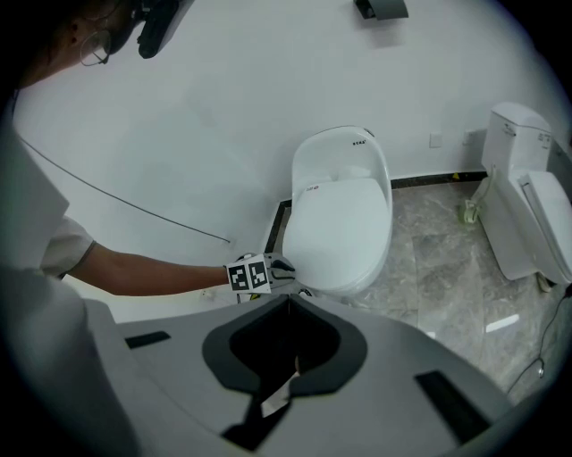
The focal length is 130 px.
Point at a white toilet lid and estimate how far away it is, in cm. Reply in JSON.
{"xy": [344, 233], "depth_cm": 42.0}
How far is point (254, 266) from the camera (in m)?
0.267
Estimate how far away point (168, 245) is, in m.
0.541
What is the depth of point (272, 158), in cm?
88.6
